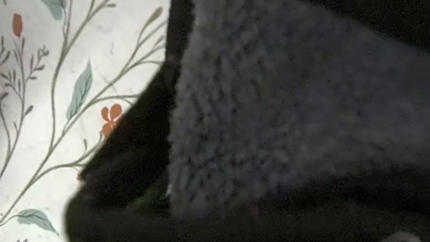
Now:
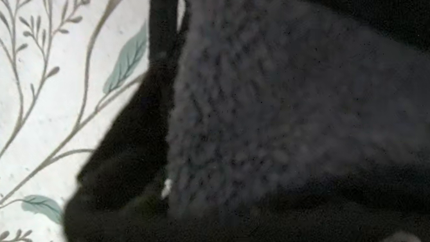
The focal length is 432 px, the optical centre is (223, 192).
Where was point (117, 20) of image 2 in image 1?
[70, 63]
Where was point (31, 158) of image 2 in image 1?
[20, 180]
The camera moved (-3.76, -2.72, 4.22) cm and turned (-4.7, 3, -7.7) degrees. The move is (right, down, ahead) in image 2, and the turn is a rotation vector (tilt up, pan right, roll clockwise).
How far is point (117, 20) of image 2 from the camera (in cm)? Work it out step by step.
Match in image 1: (70, 63)
Lens distortion: small, but non-square pixels can throw off triangulation
Depth ≈ 16.0 cm
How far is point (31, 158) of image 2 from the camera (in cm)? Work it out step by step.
Match in image 1: (20, 180)
Lens distortion: small
Without the rotation = (20, 180) rotated by (4.7, -3, 7.7) degrees = (-4, 114)
Parallax in y = 114 − 158 = -44 px
Pixels from centre = 114 − 192 = -78 px
Depth = (focal length × move down − pixels from centre × move ahead) / parallax = (432 × (-2.72) − (-78) × 4.22) / (-44) = (-1175.04 − (-329.16)) / (-44) = -845.88 / (-44) = 19.2 cm
